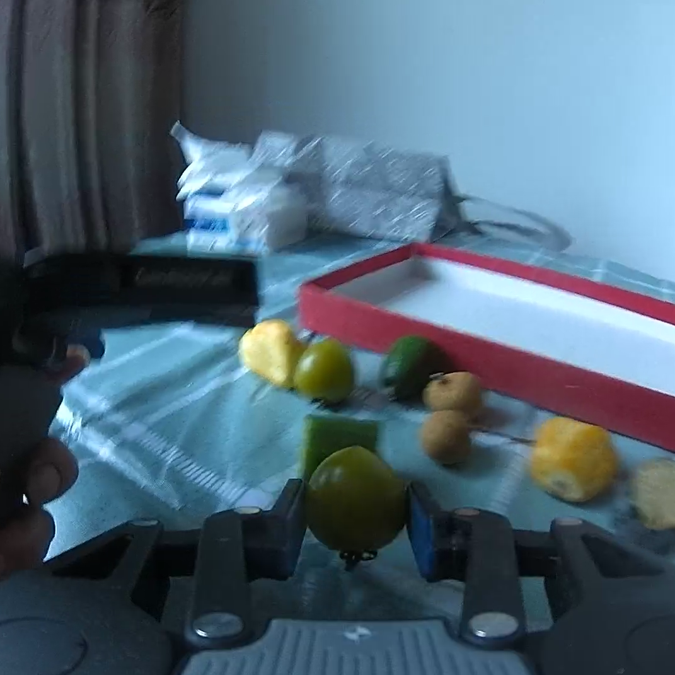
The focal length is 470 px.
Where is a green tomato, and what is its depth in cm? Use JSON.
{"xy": [357, 502], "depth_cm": 12.2}
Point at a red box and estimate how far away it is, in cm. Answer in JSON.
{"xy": [636, 365], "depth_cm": 31.1}
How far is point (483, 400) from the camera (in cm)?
24.8
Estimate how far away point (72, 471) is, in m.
0.153
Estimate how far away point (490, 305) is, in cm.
40.4
